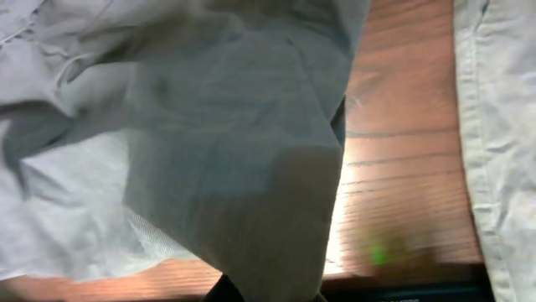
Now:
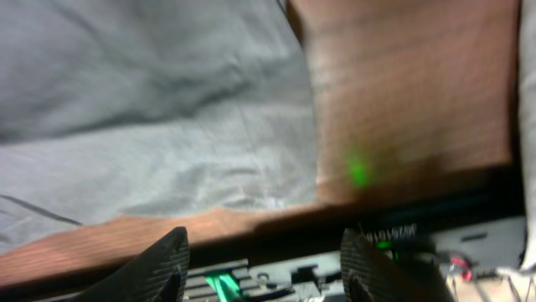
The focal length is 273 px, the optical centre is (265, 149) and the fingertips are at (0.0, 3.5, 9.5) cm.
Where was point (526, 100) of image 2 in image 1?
[476, 217]
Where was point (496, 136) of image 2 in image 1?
[470, 240]
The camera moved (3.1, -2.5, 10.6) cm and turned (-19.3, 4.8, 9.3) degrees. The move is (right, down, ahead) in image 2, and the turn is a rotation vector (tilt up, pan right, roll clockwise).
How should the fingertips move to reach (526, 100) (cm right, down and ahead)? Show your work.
Same point in image 1: (476, 217)
Lens distortion: small
Corrected for the turn = (476, 217) rotated by (19.3, -4.8, -9.3) degrees = (441, 92)
Shift in x = 441 - 526 = -85 px
Pixels from centre = 441 - 265 = 176 px
Depth = (focal length * move right - pixels from centre * move ahead) / shift = (273 * 3.1 - 176 * 10.6) / (-85) = (846.3 - 1865.6) / (-85) = -1019.3 / (-85) = 12.0 cm
Right of the camera = (x - centre x) * depth / focal length = (526 - 265) * 12.0 / 273 = 11.5 cm
Down from the camera = (y - centre y) * depth / focal length = (100 - 149) * 12.0 / 273 = -2.2 cm
From the fingertips = (right, down, depth) - fingertips = (11.5, -2.2, 12.0) - (0.0, 3.5, 9.5) = (11.5, -5.7, 2.5) cm
Between the fingers? no
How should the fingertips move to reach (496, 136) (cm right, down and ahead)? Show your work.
Same point in image 1: (470, 240)
Lens distortion: small
Corrected for the turn = (470, 240) rotated by (19.3, -4.8, -9.3) degrees = (434, 114)
Shift in x = 434 - 496 = -62 px
Pixels from centre = 434 - 265 = 169 px
Depth = (focal length * move right - pixels from centre * move ahead) / shift = (273 * 3.1 - 169 * 10.6) / (-62) = (846.3 - 1791.4) / (-62) = -945.1 / (-62) = 15.2 cm
Right of the camera ~ 13.0 cm
Down from the camera ~ -0.8 cm
From the fingertips = (right, down, depth) - fingertips = (13.0, -0.8, 15.2) - (0.0, 3.5, 9.5) = (13.0, -4.3, 5.7) cm
Between the fingers? no
